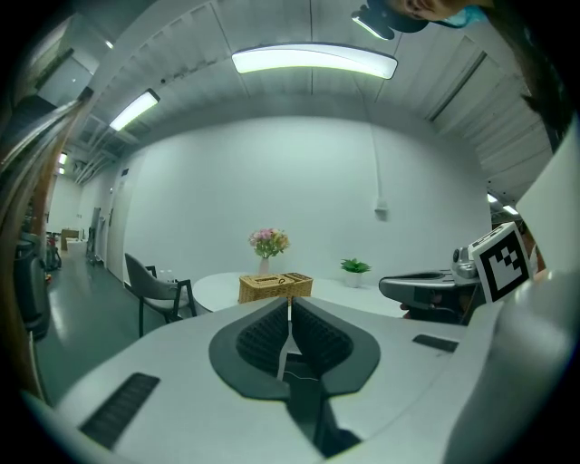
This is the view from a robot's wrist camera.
Distance from camera to pixel <410, 176> minus distance to the box at pixel <275, 286>: what is it in mm? No need to be exact. Digits only. 527
For this image, determine the depth of the potted plant at pixel <355, 269>. Report lengths in mm. No need to be exact. Digits only. 812
Distance of the flower vase at pixel <268, 246> from the lens in mm? No need to be exact. Digits only. 808
If I drew a straight line from the flower vase at pixel <268, 246> to the potted plant at pixel <355, 269>, how long would it be in mm? No need to be exact. Digits only. 568
Estimate how far pixel <190, 221> lies from the box at pixel <275, 286> in the physical scene. Report lengths in mm. No need to be exact. Digits only. 1174
what is distance of pixel <271, 224> to the camera
Report lengths in mm. No need to be exact. Digits only. 1057
From the camera's point of view, is pixel <190, 221> more than 600 millimetres away? yes
depth of pixel <219, 277>
Report lengths in mm. No need to be exact. Digits only. 699
